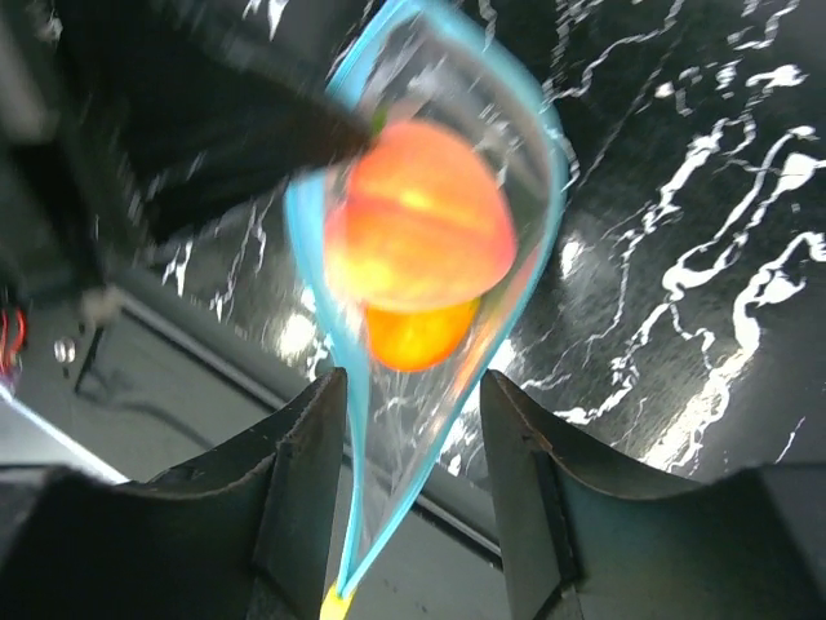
How far apart are the jaw tips and the orange-red fruit at pixel (420,239) (centimetres)?

5.4

